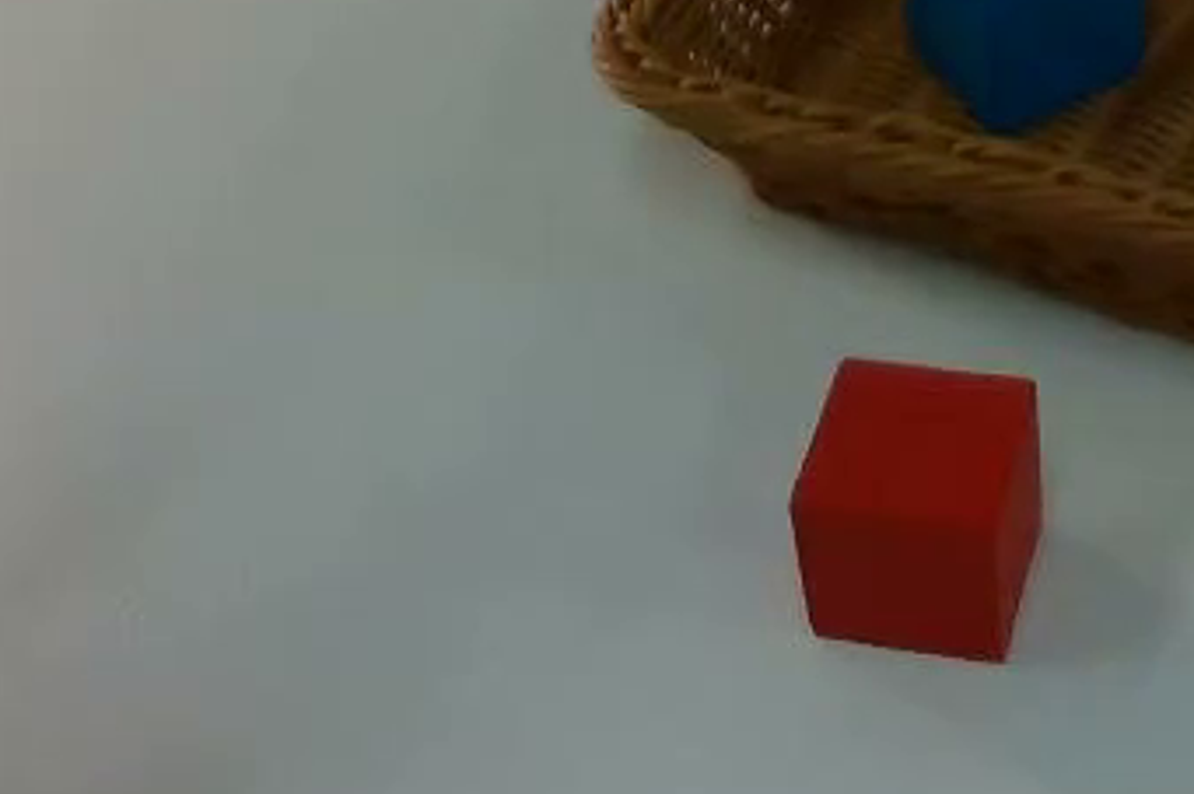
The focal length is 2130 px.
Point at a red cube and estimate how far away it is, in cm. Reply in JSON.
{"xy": [919, 480], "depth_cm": 47.1}
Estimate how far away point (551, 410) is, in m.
0.574
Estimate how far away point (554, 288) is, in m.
0.607
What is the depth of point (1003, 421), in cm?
48.0
